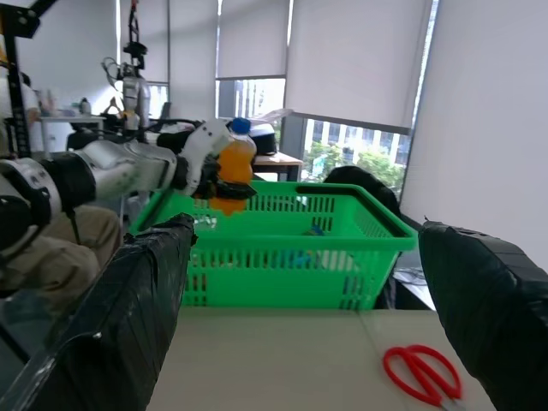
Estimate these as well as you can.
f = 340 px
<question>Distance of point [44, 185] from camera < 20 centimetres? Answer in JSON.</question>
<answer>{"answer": false}</answer>
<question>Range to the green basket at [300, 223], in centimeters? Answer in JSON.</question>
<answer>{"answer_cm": 72.5}</answer>
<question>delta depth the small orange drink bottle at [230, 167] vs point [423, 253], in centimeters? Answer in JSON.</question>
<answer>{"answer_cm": 38.3}</answer>
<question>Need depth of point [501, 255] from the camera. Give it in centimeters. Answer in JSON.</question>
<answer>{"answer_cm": 7.1}</answer>
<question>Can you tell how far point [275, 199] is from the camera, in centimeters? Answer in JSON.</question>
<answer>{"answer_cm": 71.3}</answer>
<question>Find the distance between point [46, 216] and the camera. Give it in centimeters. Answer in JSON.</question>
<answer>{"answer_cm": 32.0}</answer>
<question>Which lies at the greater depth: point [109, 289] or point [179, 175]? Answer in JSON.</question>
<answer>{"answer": "point [179, 175]"}</answer>
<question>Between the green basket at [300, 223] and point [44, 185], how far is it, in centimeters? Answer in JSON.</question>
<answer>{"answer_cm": 49.8}</answer>
